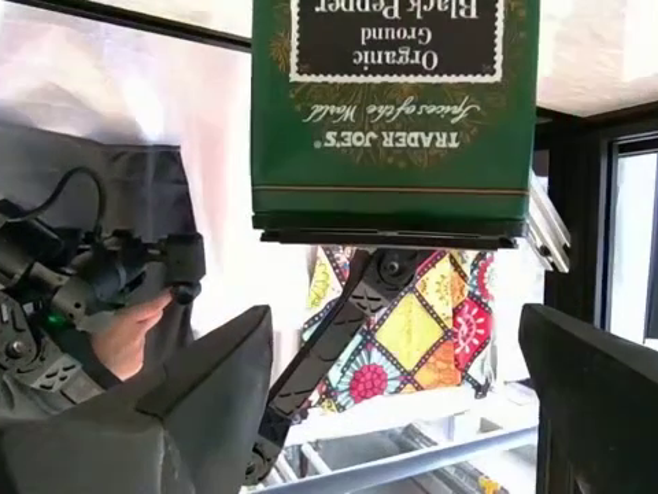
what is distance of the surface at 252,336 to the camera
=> About 9.0 cm.
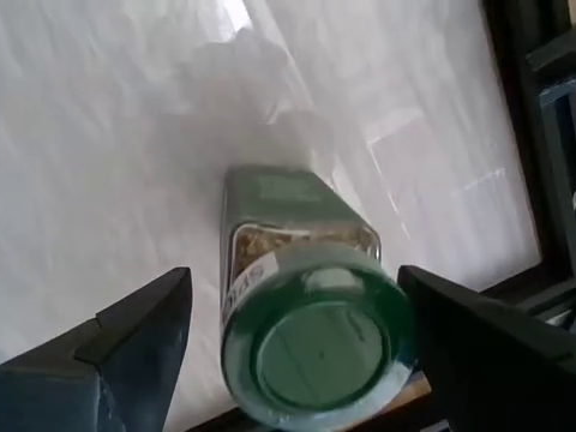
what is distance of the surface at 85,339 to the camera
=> About 6.3 cm.
